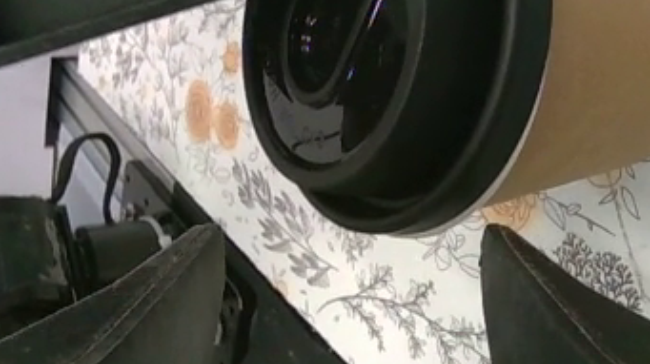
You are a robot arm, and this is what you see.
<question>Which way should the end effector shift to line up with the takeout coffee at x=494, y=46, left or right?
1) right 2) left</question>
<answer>1</answer>
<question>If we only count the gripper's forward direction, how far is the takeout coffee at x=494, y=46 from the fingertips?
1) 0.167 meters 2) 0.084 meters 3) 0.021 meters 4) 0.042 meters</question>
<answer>3</answer>
